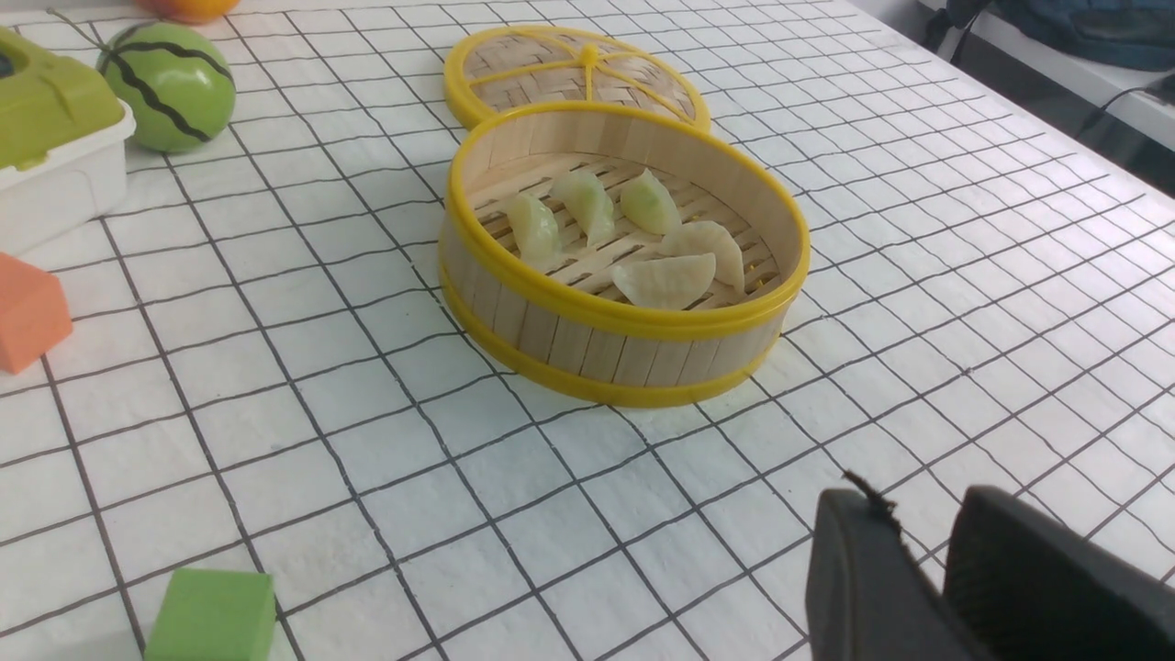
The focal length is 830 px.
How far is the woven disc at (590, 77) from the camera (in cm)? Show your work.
Physical size ≈ 20.7 cm
Opposite edges: (445, 76), (684, 78)
Apparent size = √((684 − 445)² + (78 − 76)²) = 239 px
Depth = focal length × physical size ÷ apparent size = 830 × 20.7 ÷ 239 = 71.9 cm
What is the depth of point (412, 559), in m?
0.362
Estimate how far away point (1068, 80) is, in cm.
127.6
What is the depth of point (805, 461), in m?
0.460
